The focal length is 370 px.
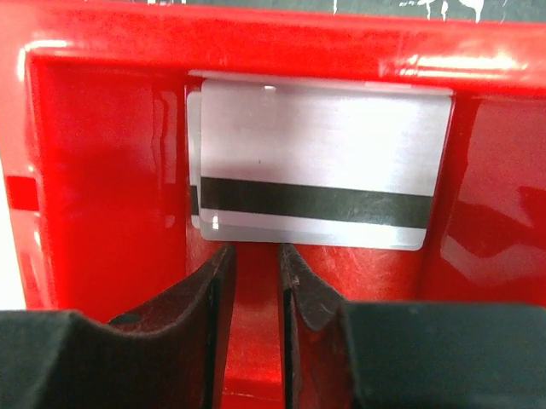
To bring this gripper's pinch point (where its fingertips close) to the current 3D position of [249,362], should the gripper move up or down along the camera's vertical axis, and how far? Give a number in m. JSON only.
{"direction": "down", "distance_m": 0.054}

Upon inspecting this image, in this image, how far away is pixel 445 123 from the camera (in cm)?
12.4

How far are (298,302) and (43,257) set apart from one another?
5.5 cm

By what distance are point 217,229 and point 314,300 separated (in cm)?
6.7

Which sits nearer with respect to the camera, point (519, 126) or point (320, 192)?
point (519, 126)

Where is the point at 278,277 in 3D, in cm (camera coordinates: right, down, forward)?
(0.2, 2.9, 14.7)

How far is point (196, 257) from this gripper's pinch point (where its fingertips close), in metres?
0.025

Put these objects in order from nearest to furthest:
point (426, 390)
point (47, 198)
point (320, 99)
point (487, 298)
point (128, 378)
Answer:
point (426, 390) → point (128, 378) → point (47, 198) → point (487, 298) → point (320, 99)

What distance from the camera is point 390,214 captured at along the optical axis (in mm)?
136

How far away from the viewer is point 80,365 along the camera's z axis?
38 millimetres

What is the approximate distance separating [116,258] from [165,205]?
0.101ft

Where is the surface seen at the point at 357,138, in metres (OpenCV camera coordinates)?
(0.029, -0.023, 0.129)

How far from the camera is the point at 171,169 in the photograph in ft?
0.418

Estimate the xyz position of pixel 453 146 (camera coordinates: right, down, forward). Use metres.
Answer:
(0.061, -0.020, 0.125)

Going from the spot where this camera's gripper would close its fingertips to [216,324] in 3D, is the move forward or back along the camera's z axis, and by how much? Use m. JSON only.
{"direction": "back", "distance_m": 0.043}

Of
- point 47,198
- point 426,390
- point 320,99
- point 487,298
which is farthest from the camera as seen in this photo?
point 320,99

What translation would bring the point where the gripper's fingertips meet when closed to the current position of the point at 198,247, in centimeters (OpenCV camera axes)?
(-2.3, -0.1, 0.3)

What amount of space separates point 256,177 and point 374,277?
0.064m

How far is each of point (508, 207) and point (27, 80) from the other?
11.0 centimetres

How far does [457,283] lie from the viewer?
0.393ft

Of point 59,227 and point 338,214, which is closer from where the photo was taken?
point 59,227

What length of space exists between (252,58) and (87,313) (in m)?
0.073

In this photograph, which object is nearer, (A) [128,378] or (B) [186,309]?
(A) [128,378]

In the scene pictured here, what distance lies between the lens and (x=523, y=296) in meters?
0.086

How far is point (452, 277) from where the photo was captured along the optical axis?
123 millimetres

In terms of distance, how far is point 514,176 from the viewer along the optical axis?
3.63 inches

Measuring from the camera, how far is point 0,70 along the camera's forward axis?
6.4 cm
